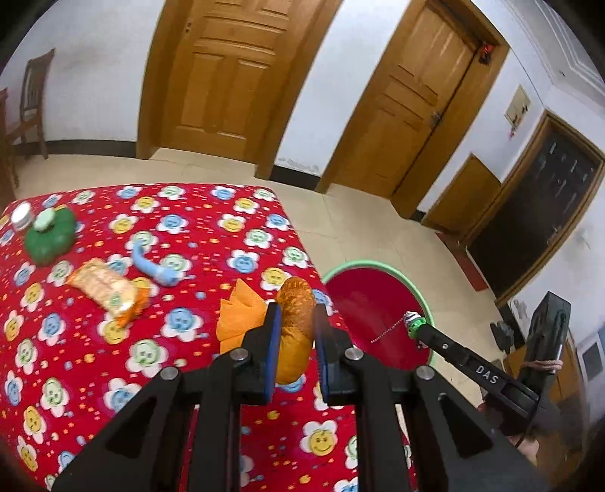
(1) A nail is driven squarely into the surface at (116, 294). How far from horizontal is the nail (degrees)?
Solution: 87 degrees.
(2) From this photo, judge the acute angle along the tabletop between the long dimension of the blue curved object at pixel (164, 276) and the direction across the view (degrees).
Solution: 21 degrees.
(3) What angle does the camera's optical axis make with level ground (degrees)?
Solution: 40 degrees.
